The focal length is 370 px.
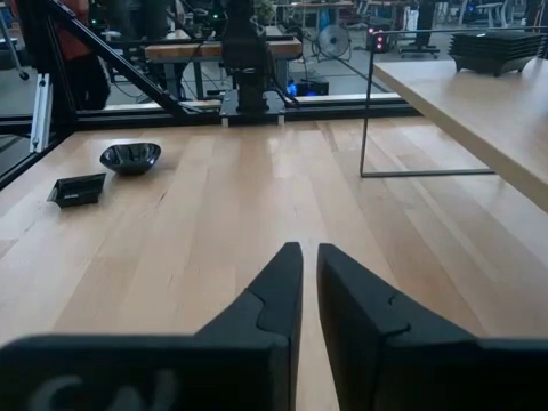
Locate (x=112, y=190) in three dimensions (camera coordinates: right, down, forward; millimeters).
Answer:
(-225, -21, 515)

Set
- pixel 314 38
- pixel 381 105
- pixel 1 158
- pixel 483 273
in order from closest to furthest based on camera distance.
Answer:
pixel 483 273 < pixel 1 158 < pixel 381 105 < pixel 314 38

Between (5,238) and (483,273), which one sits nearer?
(483,273)

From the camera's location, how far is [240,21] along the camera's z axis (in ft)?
2.031

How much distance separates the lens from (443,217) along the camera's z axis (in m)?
0.430

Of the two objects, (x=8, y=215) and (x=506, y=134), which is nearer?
(x=506, y=134)

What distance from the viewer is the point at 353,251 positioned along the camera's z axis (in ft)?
1.243

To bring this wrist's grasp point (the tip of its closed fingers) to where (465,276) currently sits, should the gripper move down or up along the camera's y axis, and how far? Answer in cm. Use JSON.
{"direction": "down", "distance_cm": 4.7}

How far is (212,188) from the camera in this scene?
509mm

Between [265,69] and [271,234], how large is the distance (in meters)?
0.387

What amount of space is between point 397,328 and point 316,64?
12.658 feet

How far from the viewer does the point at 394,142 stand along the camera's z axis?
63.2 centimetres

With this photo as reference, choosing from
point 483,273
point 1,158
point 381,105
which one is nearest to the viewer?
point 483,273

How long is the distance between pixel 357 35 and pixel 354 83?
1080 millimetres

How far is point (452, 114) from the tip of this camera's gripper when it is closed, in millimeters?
284

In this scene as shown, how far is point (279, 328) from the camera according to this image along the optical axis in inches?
2.40

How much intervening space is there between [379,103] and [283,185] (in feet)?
1.229

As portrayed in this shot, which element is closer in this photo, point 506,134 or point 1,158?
point 506,134

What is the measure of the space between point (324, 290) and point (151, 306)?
262 mm

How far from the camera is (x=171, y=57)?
62.22 inches

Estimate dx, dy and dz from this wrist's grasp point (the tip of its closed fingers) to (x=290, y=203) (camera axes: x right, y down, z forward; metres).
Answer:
(0.010, -0.021, 0.357)

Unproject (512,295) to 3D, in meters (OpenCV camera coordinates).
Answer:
(0.208, 0.078, 0.320)

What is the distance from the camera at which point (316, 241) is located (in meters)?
0.396

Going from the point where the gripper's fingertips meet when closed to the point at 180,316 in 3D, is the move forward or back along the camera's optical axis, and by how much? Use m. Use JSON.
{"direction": "forward", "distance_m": 0.200}

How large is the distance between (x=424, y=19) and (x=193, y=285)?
12.402ft

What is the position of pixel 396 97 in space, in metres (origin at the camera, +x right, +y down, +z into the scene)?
(0.257, -0.226, 0.777)

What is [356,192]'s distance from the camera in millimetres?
488
